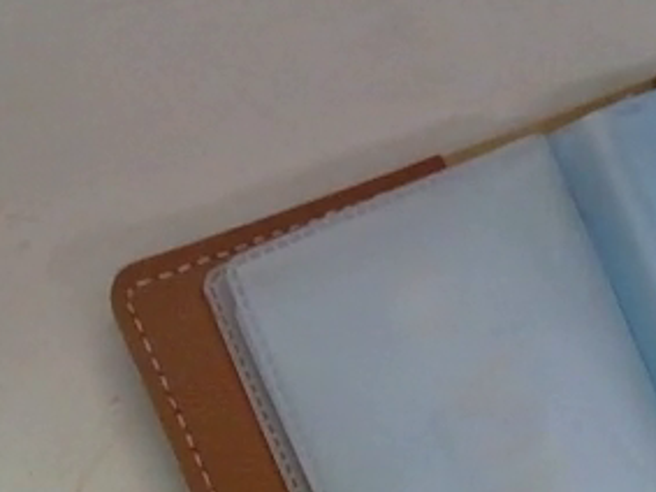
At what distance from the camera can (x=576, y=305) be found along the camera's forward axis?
0.478 ft

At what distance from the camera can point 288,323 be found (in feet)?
0.465

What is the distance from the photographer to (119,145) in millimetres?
145

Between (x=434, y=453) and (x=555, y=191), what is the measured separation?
0.047 m

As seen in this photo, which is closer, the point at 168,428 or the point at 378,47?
the point at 168,428

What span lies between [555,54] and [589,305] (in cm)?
4.6

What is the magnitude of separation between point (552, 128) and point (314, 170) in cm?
4.3

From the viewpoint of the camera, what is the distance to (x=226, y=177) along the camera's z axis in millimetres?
147

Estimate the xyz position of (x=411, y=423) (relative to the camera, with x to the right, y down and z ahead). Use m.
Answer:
(0.013, 0.028, 0.141)

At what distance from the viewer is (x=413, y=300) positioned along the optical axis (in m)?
0.145

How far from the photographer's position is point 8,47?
145mm

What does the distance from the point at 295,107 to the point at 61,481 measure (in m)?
0.069

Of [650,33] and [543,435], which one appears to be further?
[650,33]

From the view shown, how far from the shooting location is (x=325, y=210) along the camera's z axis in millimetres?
148

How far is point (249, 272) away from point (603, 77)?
73 millimetres

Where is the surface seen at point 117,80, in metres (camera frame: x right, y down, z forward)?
(-0.033, -0.025, 0.147)

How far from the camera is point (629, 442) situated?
144 mm

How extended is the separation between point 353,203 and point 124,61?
42 mm

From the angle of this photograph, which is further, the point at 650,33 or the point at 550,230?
the point at 650,33

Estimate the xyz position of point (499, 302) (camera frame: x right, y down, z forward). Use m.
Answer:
(0.027, 0.009, 0.145)

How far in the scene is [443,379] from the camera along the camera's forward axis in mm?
143
